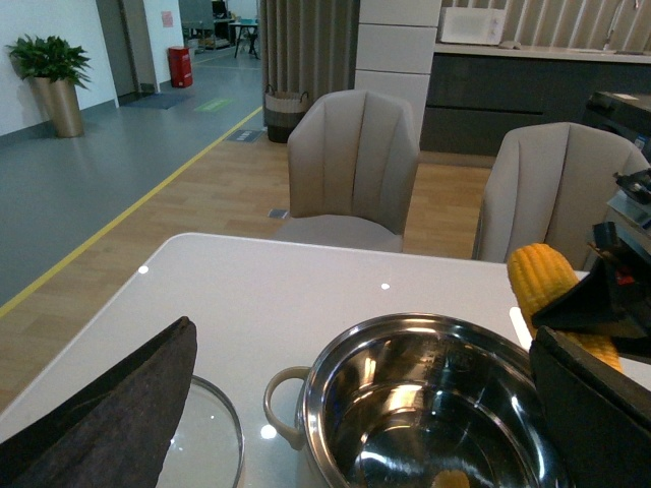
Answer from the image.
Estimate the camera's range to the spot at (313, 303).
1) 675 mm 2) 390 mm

1) 675 mm

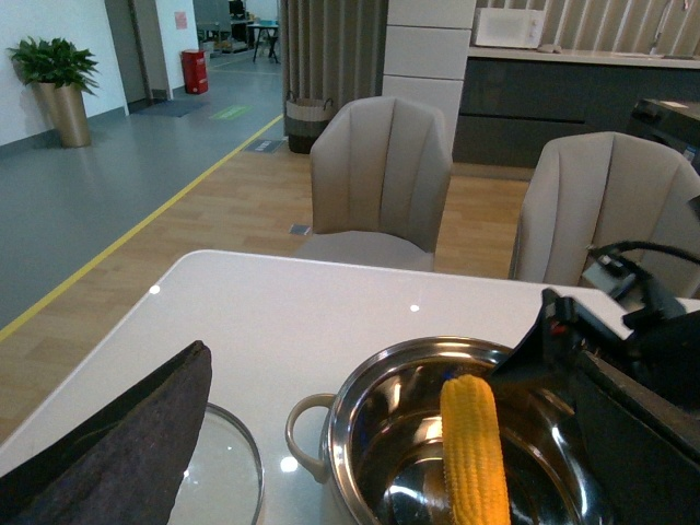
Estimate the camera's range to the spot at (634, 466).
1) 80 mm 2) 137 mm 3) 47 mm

1) 80 mm

